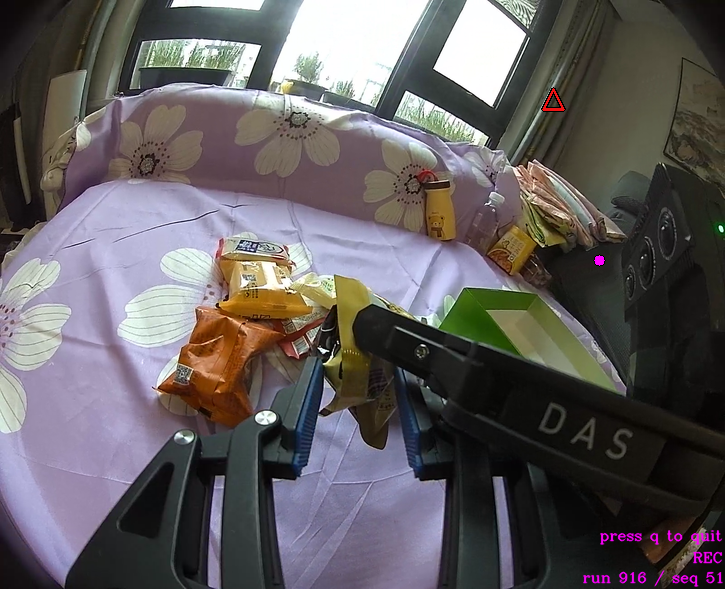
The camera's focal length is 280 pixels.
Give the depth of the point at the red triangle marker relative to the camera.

Around 877 mm.

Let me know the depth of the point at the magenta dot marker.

Around 675 mm.

